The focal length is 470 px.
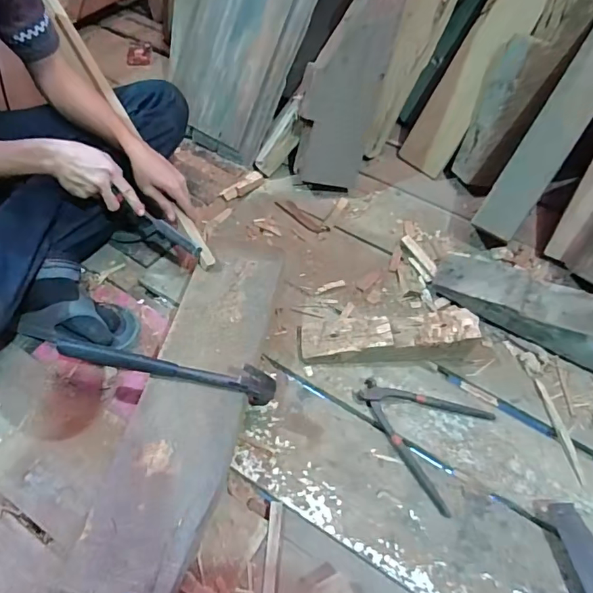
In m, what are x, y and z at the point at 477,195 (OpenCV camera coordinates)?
(0.406, -0.229, 1.082)

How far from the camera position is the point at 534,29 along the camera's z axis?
3.144 feet

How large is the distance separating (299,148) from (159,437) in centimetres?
69.1

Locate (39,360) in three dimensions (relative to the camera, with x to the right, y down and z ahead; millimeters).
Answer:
(-438, 109, 783)

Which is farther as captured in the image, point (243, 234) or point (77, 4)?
point (77, 4)

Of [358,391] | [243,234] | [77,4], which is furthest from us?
[77,4]

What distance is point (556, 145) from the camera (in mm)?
904

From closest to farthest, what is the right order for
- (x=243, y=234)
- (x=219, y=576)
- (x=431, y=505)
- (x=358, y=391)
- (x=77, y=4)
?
1. (x=219, y=576)
2. (x=431, y=505)
3. (x=358, y=391)
4. (x=243, y=234)
5. (x=77, y=4)

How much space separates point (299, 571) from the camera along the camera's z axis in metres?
0.652

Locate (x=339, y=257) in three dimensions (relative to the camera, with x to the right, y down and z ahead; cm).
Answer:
(8.7, -8.2, 97.4)

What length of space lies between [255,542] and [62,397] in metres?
0.380

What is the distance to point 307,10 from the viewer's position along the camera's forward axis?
975 millimetres

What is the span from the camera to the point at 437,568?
669 millimetres

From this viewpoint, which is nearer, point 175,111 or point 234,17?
point 175,111

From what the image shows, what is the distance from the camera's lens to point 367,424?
30.34 inches

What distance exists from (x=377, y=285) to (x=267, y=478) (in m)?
0.424

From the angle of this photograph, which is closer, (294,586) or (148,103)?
(294,586)

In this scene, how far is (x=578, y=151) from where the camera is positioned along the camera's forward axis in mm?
997

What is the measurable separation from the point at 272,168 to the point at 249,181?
6.4 centimetres

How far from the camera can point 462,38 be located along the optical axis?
105.8cm

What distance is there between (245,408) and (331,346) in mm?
175

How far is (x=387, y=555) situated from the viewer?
672 mm

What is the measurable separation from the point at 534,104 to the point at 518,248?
28.8cm
